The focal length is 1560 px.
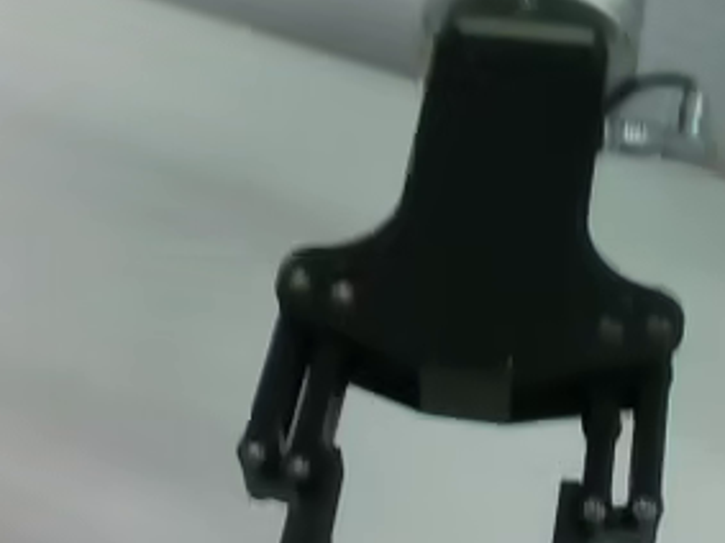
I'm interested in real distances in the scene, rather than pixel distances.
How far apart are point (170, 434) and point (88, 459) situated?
33 millimetres

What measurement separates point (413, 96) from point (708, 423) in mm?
267

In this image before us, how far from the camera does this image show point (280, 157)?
28.54 inches

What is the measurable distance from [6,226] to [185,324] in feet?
0.28

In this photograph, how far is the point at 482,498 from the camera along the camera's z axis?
1.820 feet

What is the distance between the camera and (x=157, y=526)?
1.627ft

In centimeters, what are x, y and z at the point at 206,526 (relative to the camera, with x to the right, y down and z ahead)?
(-5.0, 8.1, 50.2)

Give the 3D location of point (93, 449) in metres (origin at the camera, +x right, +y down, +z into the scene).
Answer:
(-0.088, 0.059, 0.519)

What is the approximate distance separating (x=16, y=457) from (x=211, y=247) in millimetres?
162

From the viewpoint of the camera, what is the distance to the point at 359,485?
0.54 m

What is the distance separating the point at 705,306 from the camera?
2.370 feet

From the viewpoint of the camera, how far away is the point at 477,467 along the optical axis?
568 mm

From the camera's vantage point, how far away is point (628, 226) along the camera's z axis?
76.9 centimetres

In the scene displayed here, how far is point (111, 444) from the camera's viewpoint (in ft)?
1.72

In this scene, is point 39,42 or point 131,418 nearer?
point 131,418

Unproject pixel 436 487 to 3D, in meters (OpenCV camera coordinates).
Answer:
(0.026, 0.076, 0.551)

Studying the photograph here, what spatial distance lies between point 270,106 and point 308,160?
50mm

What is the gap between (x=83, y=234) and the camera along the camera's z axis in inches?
24.58

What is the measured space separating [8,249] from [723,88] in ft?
1.37
